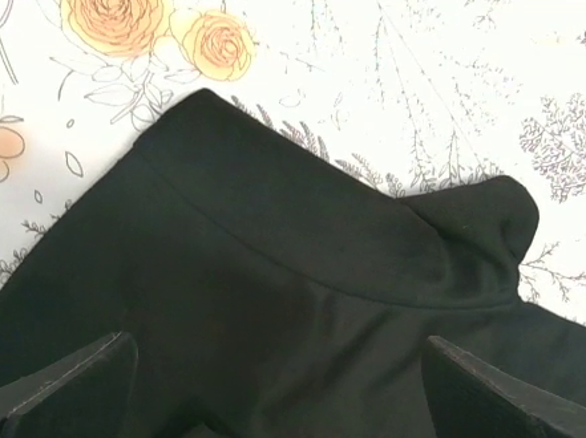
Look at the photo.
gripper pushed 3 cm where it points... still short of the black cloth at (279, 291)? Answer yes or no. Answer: Yes.
